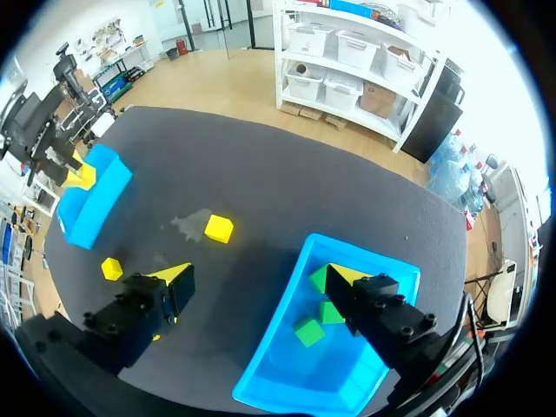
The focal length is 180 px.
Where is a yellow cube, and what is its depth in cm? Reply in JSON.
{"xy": [219, 229], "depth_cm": 25.1}
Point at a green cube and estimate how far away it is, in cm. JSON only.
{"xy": [309, 332], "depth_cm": 17.9}
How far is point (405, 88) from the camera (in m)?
0.77
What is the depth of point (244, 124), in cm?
38.6
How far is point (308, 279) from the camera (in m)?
0.24
